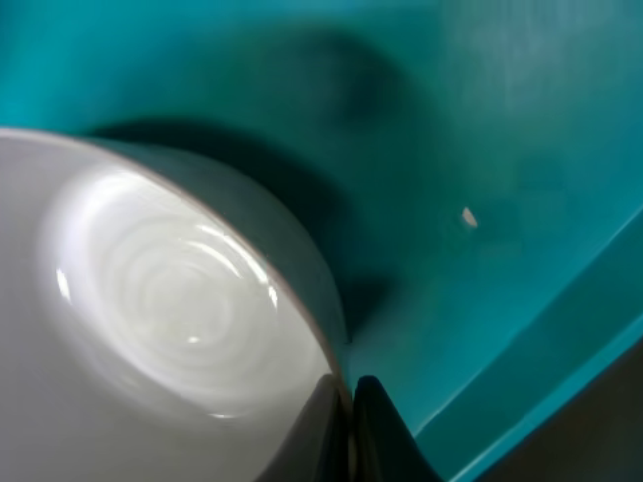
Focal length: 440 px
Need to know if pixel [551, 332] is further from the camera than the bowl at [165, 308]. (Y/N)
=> N
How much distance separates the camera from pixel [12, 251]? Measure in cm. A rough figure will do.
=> I'd estimate 12 cm.
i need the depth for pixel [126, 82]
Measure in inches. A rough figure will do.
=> Pixel [126, 82] sits about 5 in away.
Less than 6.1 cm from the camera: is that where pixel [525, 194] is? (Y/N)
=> N
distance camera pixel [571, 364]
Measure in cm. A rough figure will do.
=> Looks like 11 cm.
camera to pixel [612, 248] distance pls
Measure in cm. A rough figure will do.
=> I'd say 11 cm.
